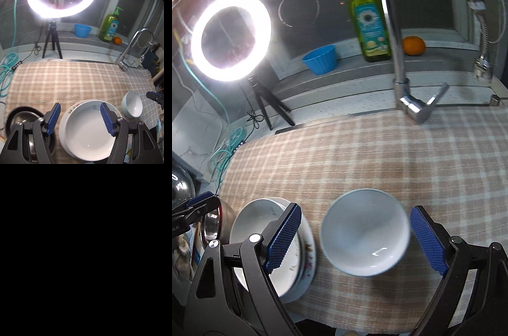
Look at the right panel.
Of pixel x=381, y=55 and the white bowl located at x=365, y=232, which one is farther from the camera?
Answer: Pixel x=381, y=55.
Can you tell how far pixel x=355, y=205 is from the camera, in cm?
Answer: Roughly 20.9 cm from the viewpoint.
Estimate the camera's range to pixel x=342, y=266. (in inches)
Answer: Close to 6.5 in.
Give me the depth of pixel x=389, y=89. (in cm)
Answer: It's roughly 41.6 cm from the lens.
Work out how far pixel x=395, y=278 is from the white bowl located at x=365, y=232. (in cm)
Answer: Best guess: 8.4 cm.
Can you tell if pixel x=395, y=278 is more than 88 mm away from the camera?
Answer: Yep.
